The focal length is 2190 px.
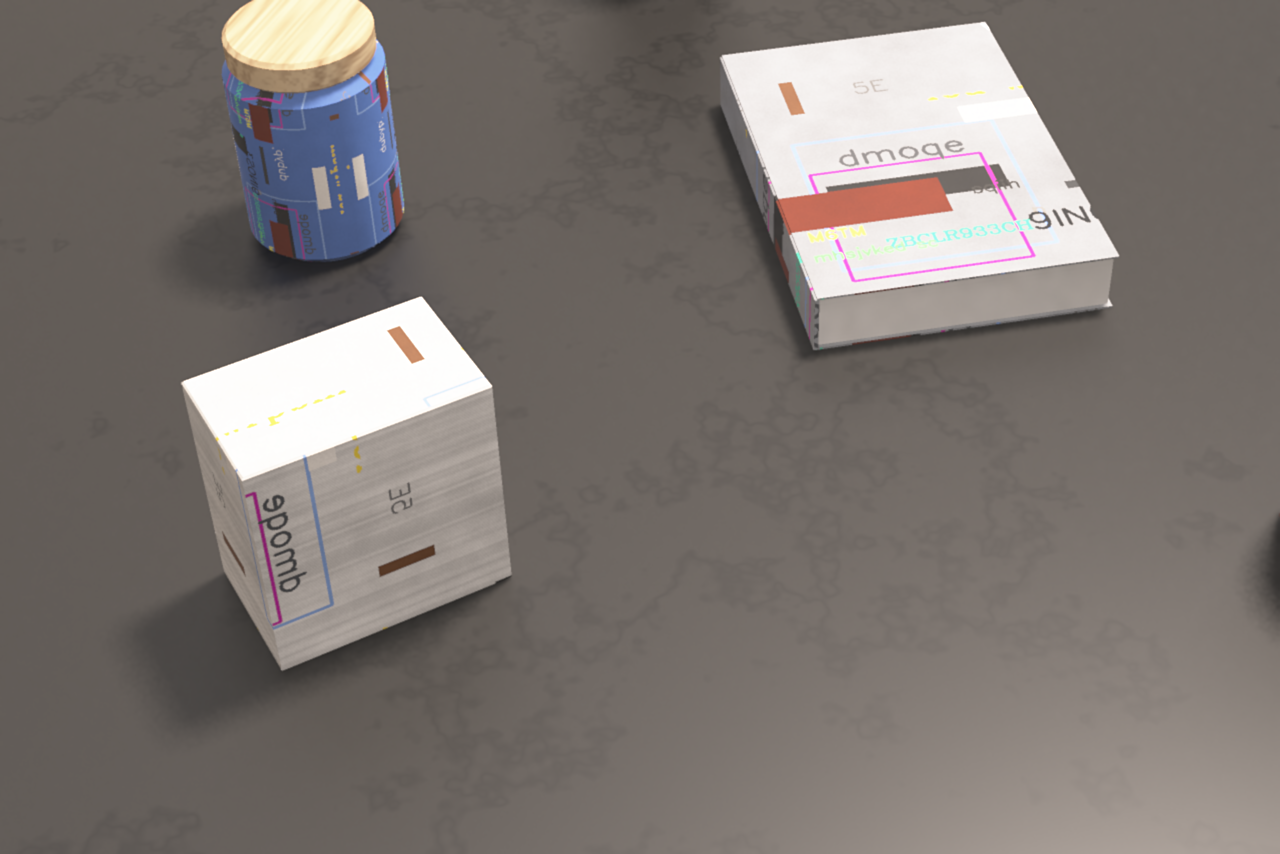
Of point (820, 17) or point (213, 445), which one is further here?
point (820, 17)

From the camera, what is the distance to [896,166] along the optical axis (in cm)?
99.4

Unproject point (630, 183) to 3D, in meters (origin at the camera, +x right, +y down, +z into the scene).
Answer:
(-0.005, -0.116, 1.040)

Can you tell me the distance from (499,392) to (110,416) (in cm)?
16.5

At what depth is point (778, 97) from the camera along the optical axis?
3.410 feet

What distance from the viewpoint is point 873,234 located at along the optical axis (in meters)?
0.956

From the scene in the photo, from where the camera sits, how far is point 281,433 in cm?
76.6

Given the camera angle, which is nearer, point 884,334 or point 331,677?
point 331,677

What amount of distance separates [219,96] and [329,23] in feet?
0.569

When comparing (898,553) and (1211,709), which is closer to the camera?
(1211,709)

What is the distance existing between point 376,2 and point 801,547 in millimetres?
467

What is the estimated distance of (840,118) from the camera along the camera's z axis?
1025 millimetres

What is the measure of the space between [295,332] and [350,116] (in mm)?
98

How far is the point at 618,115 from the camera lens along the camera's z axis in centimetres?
108.3

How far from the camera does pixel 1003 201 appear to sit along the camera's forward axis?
38.24 inches

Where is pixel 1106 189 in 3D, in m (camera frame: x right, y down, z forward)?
(0.218, -0.111, 1.023)

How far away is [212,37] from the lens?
3.776ft
